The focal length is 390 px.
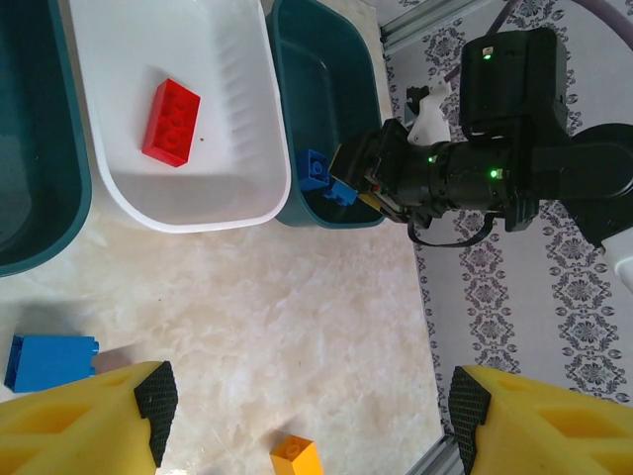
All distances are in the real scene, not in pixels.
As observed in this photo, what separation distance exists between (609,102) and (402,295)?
37.7 centimetres

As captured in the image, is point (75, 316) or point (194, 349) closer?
point (75, 316)

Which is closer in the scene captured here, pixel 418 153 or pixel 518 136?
pixel 518 136

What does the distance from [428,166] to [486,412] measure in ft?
0.892

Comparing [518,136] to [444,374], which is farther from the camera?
[444,374]

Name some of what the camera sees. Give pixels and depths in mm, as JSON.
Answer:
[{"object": "white tub", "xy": [237, 188], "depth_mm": 376}]

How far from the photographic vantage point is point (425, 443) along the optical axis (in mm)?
583

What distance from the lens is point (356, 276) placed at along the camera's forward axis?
50.9cm

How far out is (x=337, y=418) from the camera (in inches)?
17.70

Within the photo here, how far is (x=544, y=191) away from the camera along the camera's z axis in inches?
9.94

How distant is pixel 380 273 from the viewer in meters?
0.551

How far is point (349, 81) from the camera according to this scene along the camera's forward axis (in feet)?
1.618

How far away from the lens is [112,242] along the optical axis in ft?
0.967

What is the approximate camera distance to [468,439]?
0.084 m

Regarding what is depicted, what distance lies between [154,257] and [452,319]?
537 mm

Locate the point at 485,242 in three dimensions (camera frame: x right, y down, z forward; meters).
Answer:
(0.286, 0.003, 0.632)

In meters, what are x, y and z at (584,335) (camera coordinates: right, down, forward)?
(0.392, 0.136, 0.550)

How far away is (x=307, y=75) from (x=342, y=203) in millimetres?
170
